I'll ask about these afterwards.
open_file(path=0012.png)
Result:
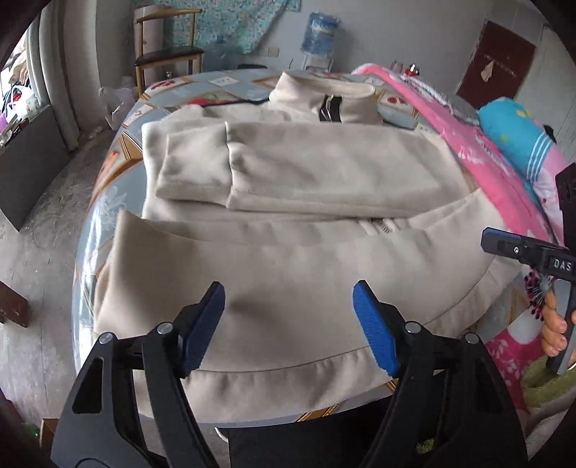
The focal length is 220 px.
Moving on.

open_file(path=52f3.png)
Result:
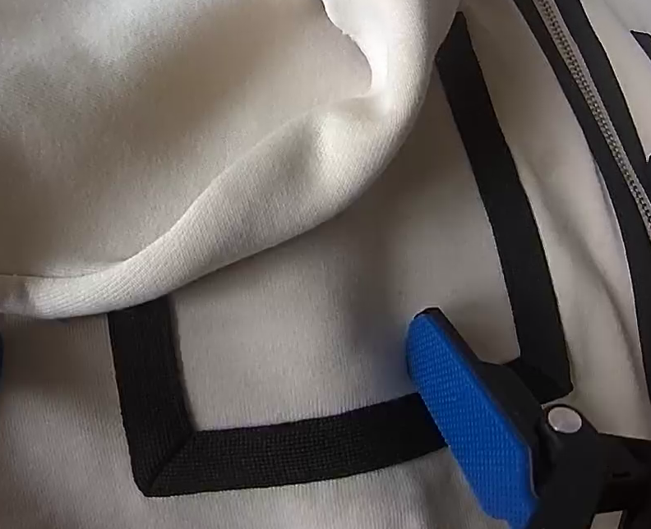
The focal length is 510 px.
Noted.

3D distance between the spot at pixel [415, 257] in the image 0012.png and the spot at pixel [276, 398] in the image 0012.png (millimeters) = 160
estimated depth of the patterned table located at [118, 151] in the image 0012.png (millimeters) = 226
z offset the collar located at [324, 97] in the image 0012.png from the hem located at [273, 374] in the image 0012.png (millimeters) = 204
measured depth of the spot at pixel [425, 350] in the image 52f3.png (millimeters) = 112
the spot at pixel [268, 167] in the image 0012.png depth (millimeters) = 213
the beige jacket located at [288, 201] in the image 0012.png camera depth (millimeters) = 187
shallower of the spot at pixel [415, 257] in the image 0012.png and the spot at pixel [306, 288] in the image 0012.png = spot at pixel [306, 288] in the image 0012.png
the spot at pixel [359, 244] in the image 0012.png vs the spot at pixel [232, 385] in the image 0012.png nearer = spot at pixel [232, 385] in the image 0012.png
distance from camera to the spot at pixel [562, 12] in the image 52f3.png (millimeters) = 176
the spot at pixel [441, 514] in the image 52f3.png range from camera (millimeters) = 107
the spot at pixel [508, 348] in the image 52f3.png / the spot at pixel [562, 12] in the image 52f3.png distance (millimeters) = 141
